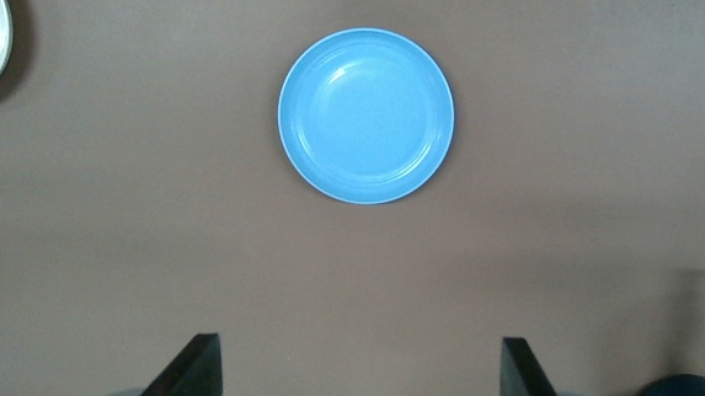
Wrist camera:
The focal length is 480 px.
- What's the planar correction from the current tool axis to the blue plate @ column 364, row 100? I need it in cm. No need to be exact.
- 2 centimeters to the left; 10 centimeters up
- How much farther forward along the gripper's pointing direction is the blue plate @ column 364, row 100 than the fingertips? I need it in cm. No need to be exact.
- 40 centimeters
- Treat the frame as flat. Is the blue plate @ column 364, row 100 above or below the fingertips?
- above
